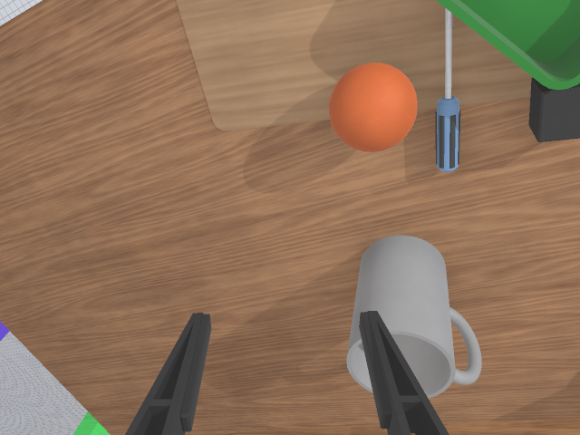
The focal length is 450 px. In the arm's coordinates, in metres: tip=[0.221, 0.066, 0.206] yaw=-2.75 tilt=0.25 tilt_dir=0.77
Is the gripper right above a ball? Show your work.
Ball: pixel (372, 107)
Where the gripper would land: (354, 94)
Error right in the image ≈ 0.012 m
Error up in the image ≈ -0.005 m
Image right, in the arm's axes = (cos(yaw), sin(yaw)) = (cos(-2.75), sin(-2.75)) = (-0.924, -0.382)
Image up, in the arm's axes = (-sin(yaw), cos(yaw)) = (0.382, -0.924)
Move = error right · image right + error up · image up = 0.012 · (-0.924, -0.382) + (-0.005) · (0.382, -0.924) = (-0.013, 0.000) m
Target = tip + move = (0.221, 0.066) + (-0.013, 0.000) = (0.208, 0.066) m
Distance to move = √((-0.013)² + 0.000²) = 0.013 m
Lined up (within 0.02 m)? 0.013 < 0.02, so yes
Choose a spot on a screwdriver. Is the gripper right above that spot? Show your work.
Screwdriver: pixel (448, 113)
Where the gripper would land: (354, 94)
Error right in the image ≈ 0.061 m
Error up in the image ≈ -0.021 m
Image right, in the arm's axes = (cos(yaw), sin(yaw)) = (cos(-2.75), sin(-2.75)) = (-0.924, -0.382)
Image up, in the arm's axes = (-sin(yaw), cos(yaw)) = (0.382, -0.924)
Move = error right · image right + error up · image up = 0.061 · (-0.924, -0.382) + (-0.021) · (0.382, -0.924) = (-0.064, -0.004) m
Target = tip + move = (0.221, 0.066) + (-0.064, -0.004) = (0.157, 0.062) m
Distance to move = √((-0.064)² + (-0.004)²) = 0.064 m
Lined up (within 0.02 m)? 0.064 ≥ 0.02, so no
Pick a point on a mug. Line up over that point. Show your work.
Mug: pixel (414, 310)
Where the gripper would land: (354, 94)
Error right in the image ≈ 0.055 m
Error up in the image ≈ -0.136 m
Image right, in the arm's axes = (cos(yaw), sin(yaw)) = (cos(-2.75), sin(-2.75)) = (-0.924, -0.382)
Image up, in the arm's axes = (-sin(yaw), cos(yaw)) = (0.382, -0.924)
Move = error right · image right + error up · image up = 0.055 · (-0.924, -0.382) + (-0.136) · (0.382, -0.924) = (-0.103, 0.105) m
Target = tip + move = (0.221, 0.066) + (-0.103, 0.105) = (0.118, 0.171) m
Distance to move = √((-0.103)² + 0.105²) = 0.147 m
Lined up already (within 0.02 m)? 0.147 ≥ 0.02, so no
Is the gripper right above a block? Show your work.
Block: pixel (554, 112)
Where the gripper would land: (354, 94)
Error right in the image ≈ 0.119 m
Error up in the image ≈ -0.009 m
Image right, in the arm's axes = (cos(yaw), sin(yaw)) = (cos(-2.75), sin(-2.75)) = (-0.924, -0.382)
Image up, in the arm's axes = (-sin(yaw), cos(yaw)) = (0.382, -0.924)
Move = error right · image right + error up · image up = 0.119 · (-0.924, -0.382) + (-0.009) · (0.382, -0.924) = (-0.113, -0.037) m
Target = tip + move = (0.221, 0.066) + (-0.113, -0.037) = (0.108, 0.029) m
Distance to move = √((-0.113)² + (-0.037)²) = 0.119 m
Lined up (within 0.02 m)? 0.119 ≥ 0.02, so no
